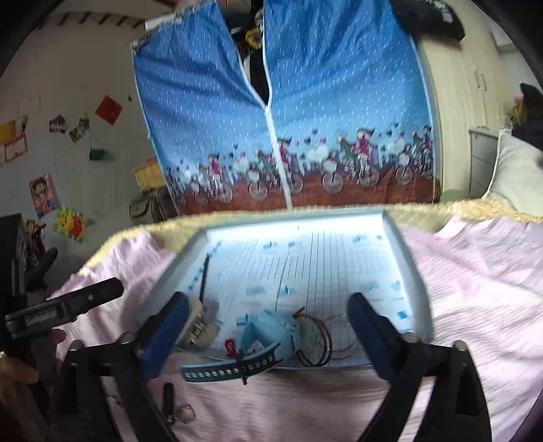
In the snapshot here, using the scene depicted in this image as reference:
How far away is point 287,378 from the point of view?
0.16 m

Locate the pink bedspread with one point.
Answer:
(475,289)

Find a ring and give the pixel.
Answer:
(185,414)

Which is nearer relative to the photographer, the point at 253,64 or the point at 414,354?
the point at 414,354

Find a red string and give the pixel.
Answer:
[230, 346]

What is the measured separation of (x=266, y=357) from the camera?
0.477ft

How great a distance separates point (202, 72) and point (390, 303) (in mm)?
1167

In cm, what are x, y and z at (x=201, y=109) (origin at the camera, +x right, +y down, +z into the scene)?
(-34.3, -64.6, 88.4)

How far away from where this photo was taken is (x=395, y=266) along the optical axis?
24.3 cm

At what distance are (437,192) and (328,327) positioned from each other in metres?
1.08

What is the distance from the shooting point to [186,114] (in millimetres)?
914

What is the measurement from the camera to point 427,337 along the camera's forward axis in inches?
5.12

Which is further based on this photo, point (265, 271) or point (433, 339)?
point (265, 271)

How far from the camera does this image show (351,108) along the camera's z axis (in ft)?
2.29

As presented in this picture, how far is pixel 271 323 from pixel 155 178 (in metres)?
1.57

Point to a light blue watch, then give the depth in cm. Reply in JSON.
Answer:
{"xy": [271, 332], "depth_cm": 17.2}

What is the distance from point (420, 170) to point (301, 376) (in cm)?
103.3

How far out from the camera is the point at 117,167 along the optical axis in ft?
5.96

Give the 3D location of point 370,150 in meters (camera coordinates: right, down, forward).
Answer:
(0.441, -0.374, 0.769)

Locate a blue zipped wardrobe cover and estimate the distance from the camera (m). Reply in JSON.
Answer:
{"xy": [305, 119], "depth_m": 0.784}

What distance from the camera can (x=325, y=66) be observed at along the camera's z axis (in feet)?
2.13

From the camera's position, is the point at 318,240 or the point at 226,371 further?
the point at 318,240
